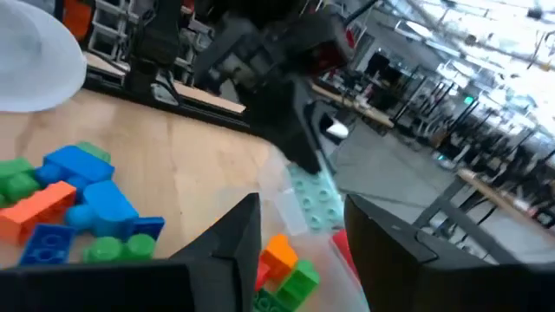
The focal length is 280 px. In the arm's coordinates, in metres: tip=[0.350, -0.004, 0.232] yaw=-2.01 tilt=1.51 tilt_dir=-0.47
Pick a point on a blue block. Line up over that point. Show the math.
Blue block: pixel (48, 243)
Spot straight below the gripper: below the picture
Error right in the picture ~ -0.150 m
Error up in the picture ~ 0.102 m
Picture right, in the arm's axes = (cos(yaw), sin(yaw)) = (cos(-2.01), sin(-2.01)) = (-0.425, -0.905)
Picture up, in the arm's axes = (-sin(yaw), cos(yaw)) = (0.905, -0.425)
Move = error right * picture right + error up * picture up = -0.150 * (-0.425, -0.905) + 0.102 * (0.905, -0.425) = (0.156, 0.092) m
Goal = tip + move = (0.350, -0.004) + (0.156, 0.092) = (0.506, 0.088) m
Length of the move = sqrt(0.156**2 + 0.092**2) = 0.181 m
Lined up before moving (within 0.02 m)? 0.181 >= 0.02, so no
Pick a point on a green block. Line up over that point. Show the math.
Green block: pixel (301, 282)
Spot straight below the gripper: below the picture
Error right in the picture ~ 0.100 m
Error up in the picture ~ 0.144 m
Picture right, in the arm's axes = (cos(yaw), sin(yaw)) = (cos(-2.01), sin(-2.01)) = (-0.425, -0.905)
Picture up, in the arm's axes = (-sin(yaw), cos(yaw)) = (0.905, -0.425)
Move = error right * picture right + error up * picture up = 0.100 * (-0.425, -0.905) + 0.144 * (0.905, -0.425) = (0.088, -0.152) m
Goal = tip + move = (0.350, -0.004) + (0.088, -0.152) = (0.438, -0.156) m
Length of the move = sqrt(0.088**2 + (-0.152)**2) = 0.176 m
Lined up before moving (within 0.02 m)? 0.176 >= 0.02, so no
